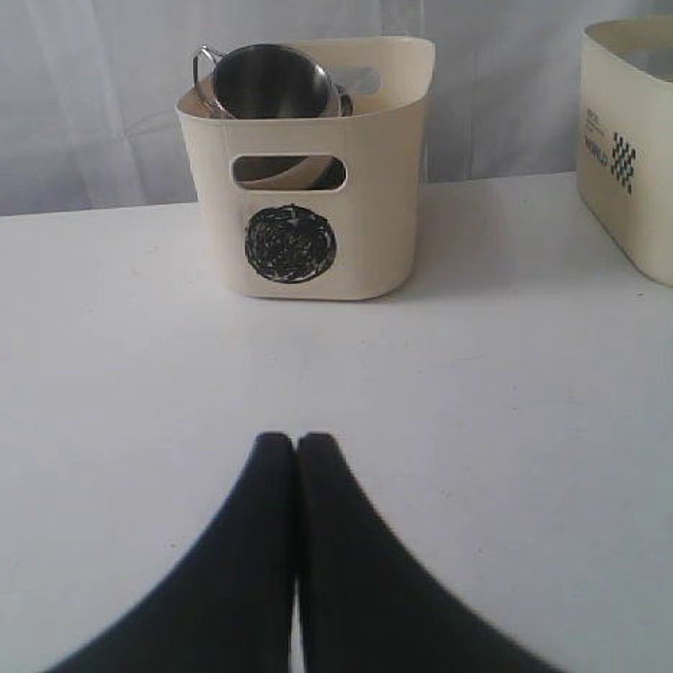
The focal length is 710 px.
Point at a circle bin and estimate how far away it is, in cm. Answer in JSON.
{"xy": [337, 244], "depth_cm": 49.3}
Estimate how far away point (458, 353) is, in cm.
45.9
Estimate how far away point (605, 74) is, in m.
0.546
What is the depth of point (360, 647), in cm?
6.2
